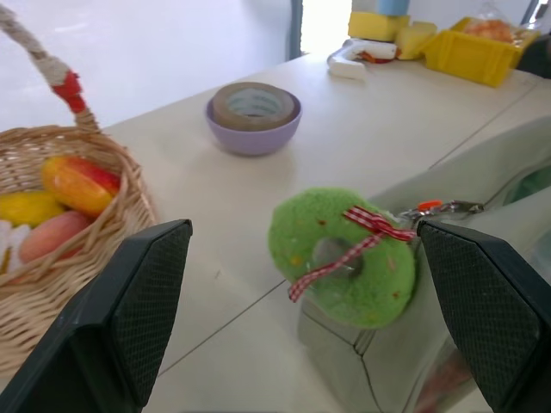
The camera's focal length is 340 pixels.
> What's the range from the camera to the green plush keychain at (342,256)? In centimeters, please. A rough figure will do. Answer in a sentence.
Looking through the camera, the green plush keychain at (342,256) is about 15cm away.
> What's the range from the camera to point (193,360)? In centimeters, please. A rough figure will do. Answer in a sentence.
Looking through the camera, point (193,360) is about 27cm away.
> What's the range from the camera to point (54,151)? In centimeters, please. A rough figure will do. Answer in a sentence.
Looking through the camera, point (54,151) is about 34cm away.
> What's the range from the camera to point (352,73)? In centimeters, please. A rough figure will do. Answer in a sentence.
Looking through the camera, point (352,73) is about 65cm away.
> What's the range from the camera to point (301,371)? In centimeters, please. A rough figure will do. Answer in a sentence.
Looking through the camera, point (301,371) is about 26cm away.
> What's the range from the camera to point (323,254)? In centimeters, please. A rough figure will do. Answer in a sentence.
Looking through the camera, point (323,254) is about 15cm away.
